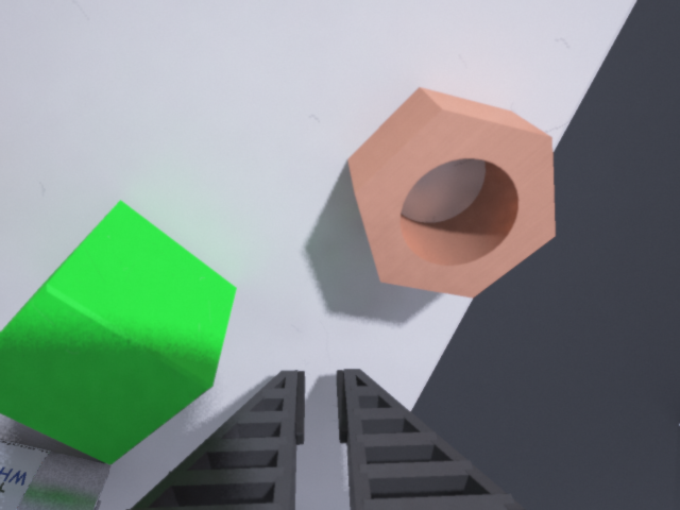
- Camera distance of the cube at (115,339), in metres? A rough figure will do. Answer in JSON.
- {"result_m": 0.08}
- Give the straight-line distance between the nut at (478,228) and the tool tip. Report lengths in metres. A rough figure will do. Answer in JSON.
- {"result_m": 0.06}
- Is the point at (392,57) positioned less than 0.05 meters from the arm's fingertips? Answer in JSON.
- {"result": false}
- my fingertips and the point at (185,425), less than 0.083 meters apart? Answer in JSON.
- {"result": true}
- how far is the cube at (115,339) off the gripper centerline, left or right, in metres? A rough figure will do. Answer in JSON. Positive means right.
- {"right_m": -0.04}
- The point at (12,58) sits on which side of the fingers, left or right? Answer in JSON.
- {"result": "left"}
